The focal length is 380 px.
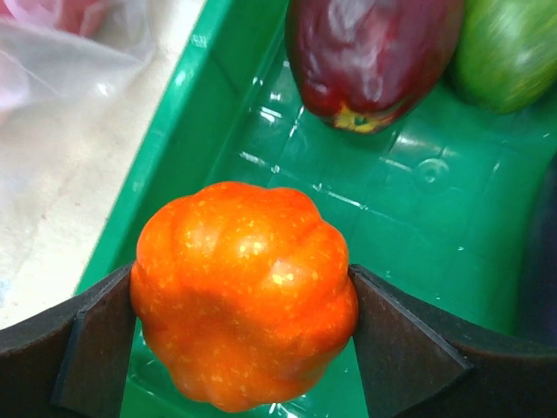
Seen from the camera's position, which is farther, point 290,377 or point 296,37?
point 296,37

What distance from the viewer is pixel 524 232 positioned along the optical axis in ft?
0.637

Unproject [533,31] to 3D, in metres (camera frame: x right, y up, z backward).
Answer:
(0.100, 0.070, -0.158)

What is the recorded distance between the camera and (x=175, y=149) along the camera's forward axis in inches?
6.44

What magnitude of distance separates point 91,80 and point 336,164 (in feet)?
0.523

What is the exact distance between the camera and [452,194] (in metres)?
0.201

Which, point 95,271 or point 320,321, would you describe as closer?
point 320,321

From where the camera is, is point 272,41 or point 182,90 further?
point 272,41

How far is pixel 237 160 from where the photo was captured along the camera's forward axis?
0.214 m

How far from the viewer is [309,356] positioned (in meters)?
0.111

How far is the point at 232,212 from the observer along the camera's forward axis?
11.6cm

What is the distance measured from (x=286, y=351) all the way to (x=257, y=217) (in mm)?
39

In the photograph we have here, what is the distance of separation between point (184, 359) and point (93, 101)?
0.588ft

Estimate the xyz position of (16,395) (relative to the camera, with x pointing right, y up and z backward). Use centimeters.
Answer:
(-4.8, -3.4, -6.5)

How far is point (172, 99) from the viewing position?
15.7 centimetres

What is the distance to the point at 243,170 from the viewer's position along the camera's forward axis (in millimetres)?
214

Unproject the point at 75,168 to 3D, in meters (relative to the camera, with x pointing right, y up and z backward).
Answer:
(-0.126, 0.025, -0.226)

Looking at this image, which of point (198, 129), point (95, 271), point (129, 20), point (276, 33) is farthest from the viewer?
point (129, 20)

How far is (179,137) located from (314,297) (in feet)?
0.308

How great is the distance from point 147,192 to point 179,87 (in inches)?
1.79

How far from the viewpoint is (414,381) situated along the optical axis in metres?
0.094

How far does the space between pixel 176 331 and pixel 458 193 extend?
0.509ft

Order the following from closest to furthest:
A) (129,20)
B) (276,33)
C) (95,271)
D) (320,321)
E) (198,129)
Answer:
(320,321) < (95,271) < (198,129) < (276,33) < (129,20)
